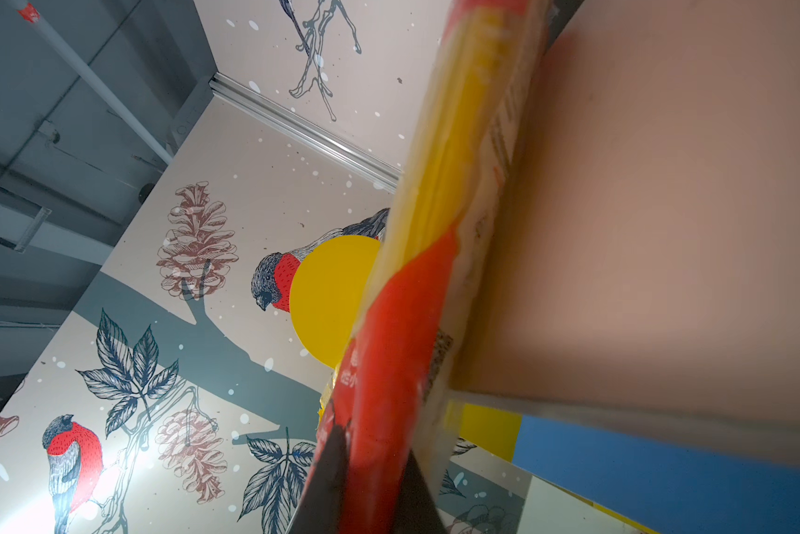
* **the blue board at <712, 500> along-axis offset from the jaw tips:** 78 millimetres
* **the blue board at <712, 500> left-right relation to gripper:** right
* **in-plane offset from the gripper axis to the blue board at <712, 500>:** 261 millimetres right; 169 millimetres down
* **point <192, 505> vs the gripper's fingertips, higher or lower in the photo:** lower
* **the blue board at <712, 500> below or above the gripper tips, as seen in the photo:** below
